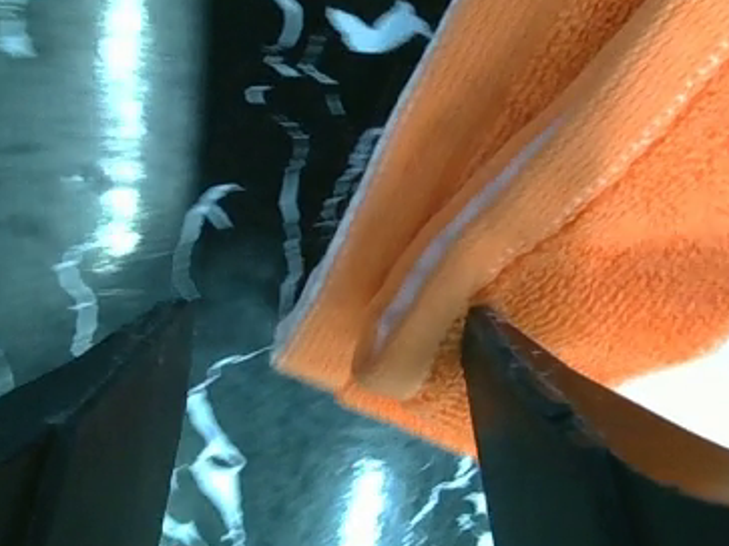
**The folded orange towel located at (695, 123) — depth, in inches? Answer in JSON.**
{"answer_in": 5.2}

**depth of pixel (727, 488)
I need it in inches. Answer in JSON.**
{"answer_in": 2.8}

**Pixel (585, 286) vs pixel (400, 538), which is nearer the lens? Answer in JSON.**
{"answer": "pixel (585, 286)"}

